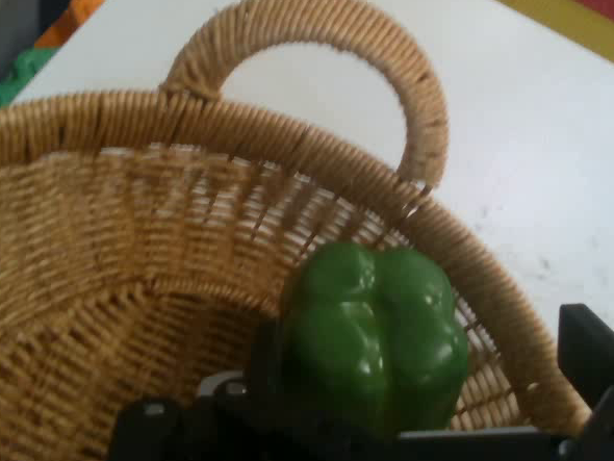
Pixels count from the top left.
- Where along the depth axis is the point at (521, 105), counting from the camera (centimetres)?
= 43
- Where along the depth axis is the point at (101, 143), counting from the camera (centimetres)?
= 22
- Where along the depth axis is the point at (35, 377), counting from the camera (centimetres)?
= 22
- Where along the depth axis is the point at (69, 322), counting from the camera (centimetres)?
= 23
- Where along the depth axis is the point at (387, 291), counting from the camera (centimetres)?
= 18
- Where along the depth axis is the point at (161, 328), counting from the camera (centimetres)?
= 24
